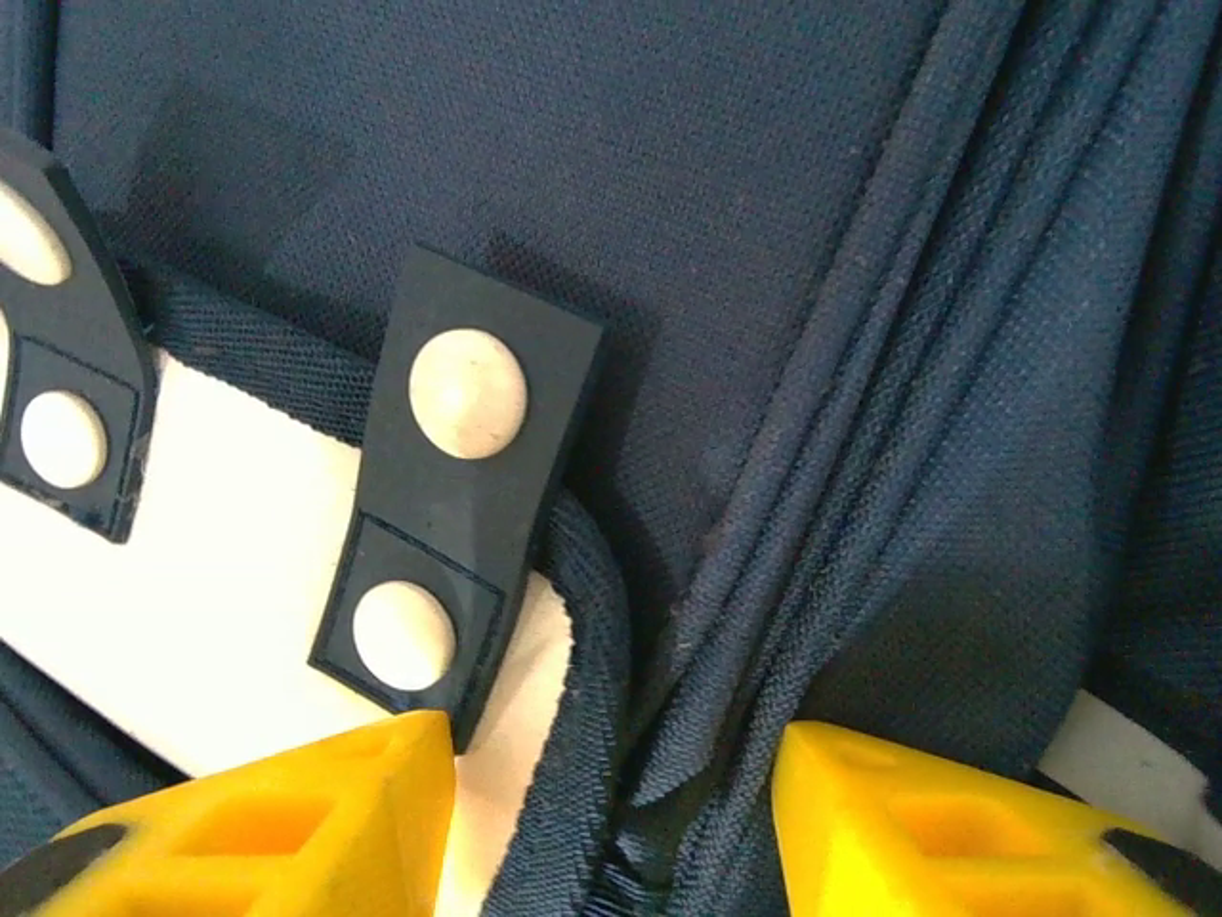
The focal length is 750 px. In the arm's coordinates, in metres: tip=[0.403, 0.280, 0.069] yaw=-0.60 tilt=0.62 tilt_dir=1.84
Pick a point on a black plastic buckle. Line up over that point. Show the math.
Black plastic buckle: at (443, 524)
Spot straight below the gripper: (615, 755)
Offset right in the image: about -0.015 m
Offset up in the image: about 0.029 m
Image right, in the arm's axes = (cos(yaw), sin(yaw)) = (cos(-0.60), sin(-0.60)) = (0.825, -0.565)
Image up, in the arm's axes = (-sin(yaw), cos(yaw)) = (0.565, 0.825)
Move = offset right * image right + offset up * image up = -0.015 * (0.825, -0.565) + 0.029 * (0.565, 0.825) = (0.004, 0.032) m
New position = tip + move = (0.403, 0.280) + (0.004, 0.032) = (0.407, 0.312) m
Distance to move = sqrt(0.004^2 + 0.032^2) = 0.032 m
Lined up before the move (within 0.02 m)? 0.032 >= 0.02, so no
